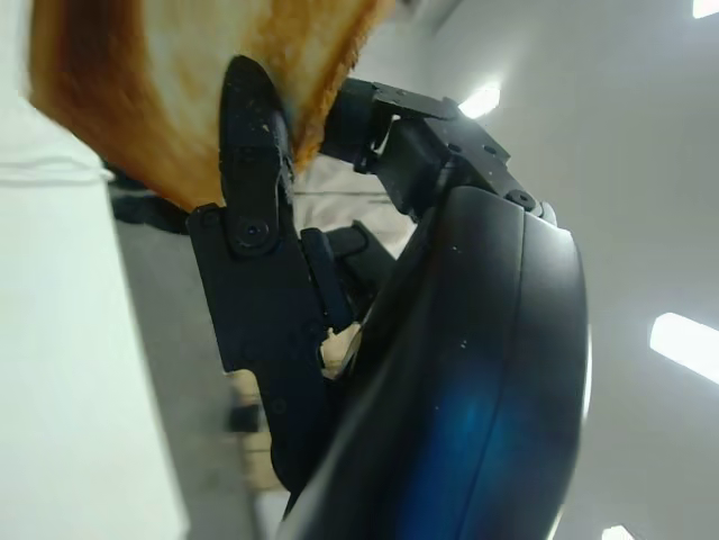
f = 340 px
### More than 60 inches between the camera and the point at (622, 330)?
Yep

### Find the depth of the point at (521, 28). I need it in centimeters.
Depth: 273.3 centimeters.

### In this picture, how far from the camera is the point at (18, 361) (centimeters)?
Roughly 32.3 centimeters.

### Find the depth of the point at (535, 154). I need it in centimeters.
261.2 centimeters.

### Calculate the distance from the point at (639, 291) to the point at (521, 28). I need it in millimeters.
2244 millimeters or so.

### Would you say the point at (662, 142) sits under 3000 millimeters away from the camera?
Yep

